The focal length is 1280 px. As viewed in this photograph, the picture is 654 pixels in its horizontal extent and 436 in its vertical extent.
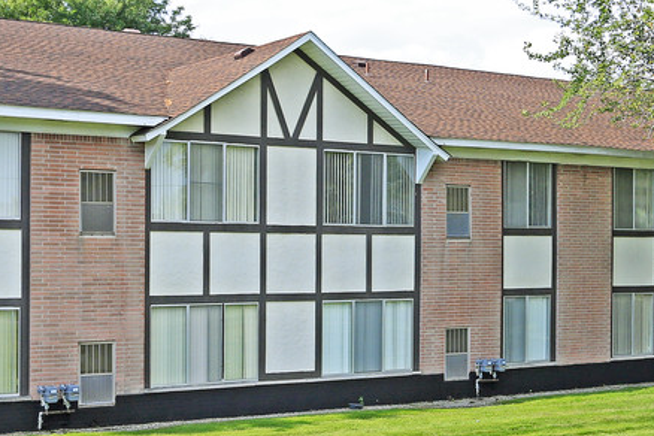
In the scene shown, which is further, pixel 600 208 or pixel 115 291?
pixel 600 208

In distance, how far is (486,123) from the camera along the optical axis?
27.7 meters

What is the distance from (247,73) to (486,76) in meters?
10.6

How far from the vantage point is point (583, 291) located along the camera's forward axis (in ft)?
92.6

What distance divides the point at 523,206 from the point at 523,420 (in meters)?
6.76

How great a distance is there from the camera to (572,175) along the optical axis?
28.2 m

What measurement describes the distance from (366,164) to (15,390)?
7.88m

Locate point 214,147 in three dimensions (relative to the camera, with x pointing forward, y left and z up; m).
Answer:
(23.42, 2.01, 1.28)

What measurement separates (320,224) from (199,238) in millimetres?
2535

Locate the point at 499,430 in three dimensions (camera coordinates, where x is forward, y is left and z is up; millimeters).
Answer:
(20704, -2810, -3473)

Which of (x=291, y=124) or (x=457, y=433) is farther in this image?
(x=291, y=124)

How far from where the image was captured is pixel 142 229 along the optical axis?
893 inches

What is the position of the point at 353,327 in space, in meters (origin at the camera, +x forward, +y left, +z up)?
(25.16, -0.52, -2.15)

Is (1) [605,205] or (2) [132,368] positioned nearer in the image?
(2) [132,368]

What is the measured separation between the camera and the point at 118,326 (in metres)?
22.5

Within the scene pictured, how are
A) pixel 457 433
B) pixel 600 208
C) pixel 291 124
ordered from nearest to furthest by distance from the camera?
pixel 457 433
pixel 291 124
pixel 600 208

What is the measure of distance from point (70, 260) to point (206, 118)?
3.50 metres

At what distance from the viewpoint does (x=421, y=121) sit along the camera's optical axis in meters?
26.6

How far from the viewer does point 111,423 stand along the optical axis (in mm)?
22343

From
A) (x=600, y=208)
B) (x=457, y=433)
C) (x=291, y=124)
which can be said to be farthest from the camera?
(x=600, y=208)

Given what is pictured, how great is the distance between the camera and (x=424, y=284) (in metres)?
26.1

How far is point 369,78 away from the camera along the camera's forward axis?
28932 millimetres

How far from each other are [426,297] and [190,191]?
18.7ft
